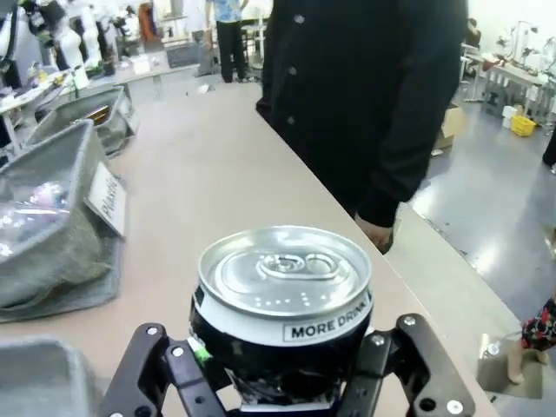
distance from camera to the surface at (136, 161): 56.3 centimeters.
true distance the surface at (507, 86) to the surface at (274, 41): 410.6 centimeters.
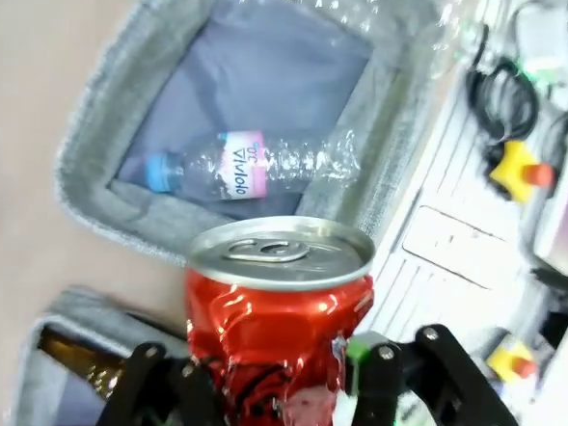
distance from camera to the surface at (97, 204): 22.5 centimeters.
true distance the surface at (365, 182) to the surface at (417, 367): 19.1 centimeters.
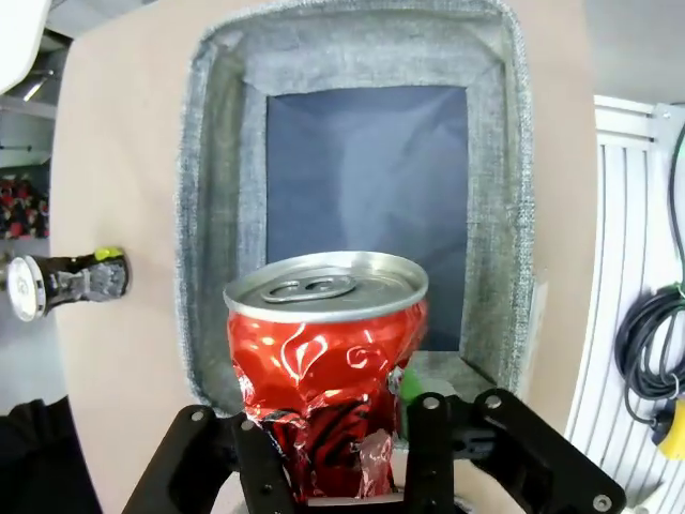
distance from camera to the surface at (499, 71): 23.9 centimeters.
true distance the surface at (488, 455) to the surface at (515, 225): 15.4 centimeters.
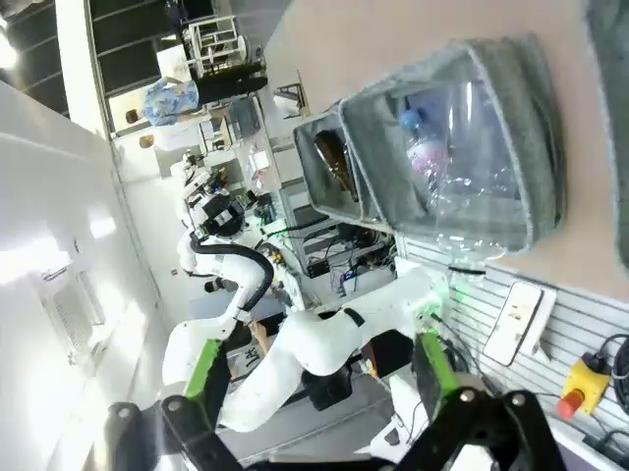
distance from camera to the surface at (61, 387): 185.7 centimeters.
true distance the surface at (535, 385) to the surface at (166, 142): 473.6 centimeters.
